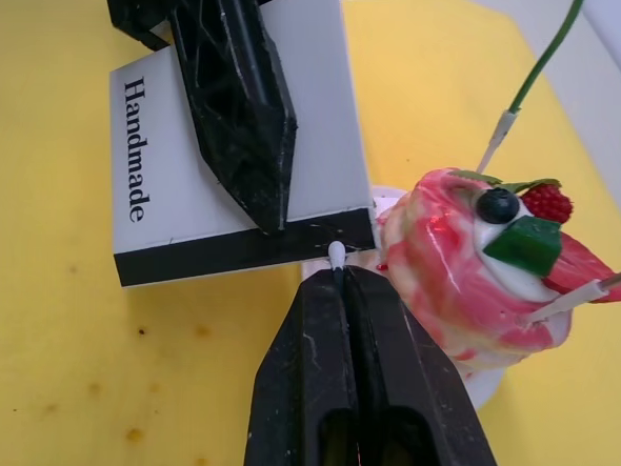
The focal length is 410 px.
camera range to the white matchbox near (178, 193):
12.2 cm
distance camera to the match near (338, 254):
9.9 cm
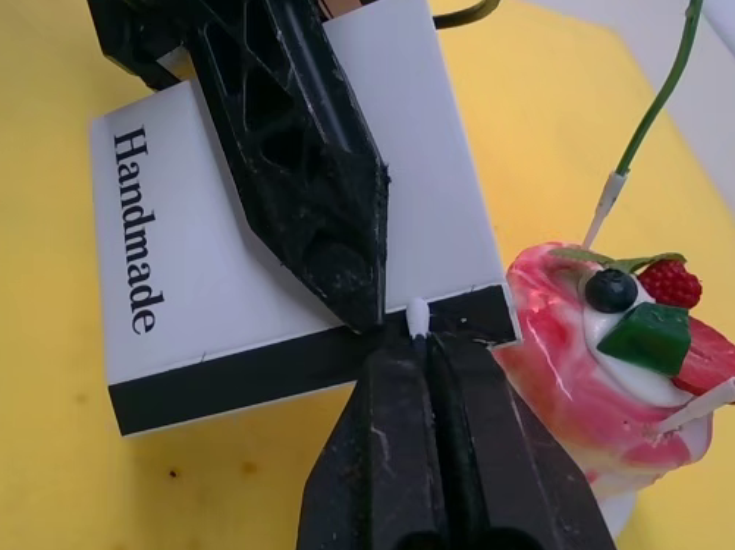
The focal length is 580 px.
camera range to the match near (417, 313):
10.3 cm
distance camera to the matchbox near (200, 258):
11.9 cm
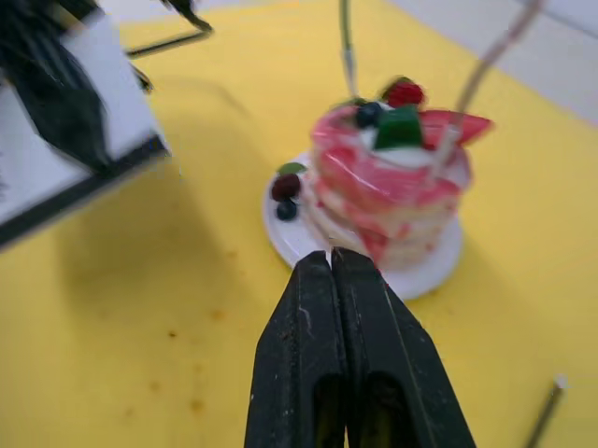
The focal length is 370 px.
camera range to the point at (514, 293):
22.0 cm
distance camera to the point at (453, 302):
21.3 cm
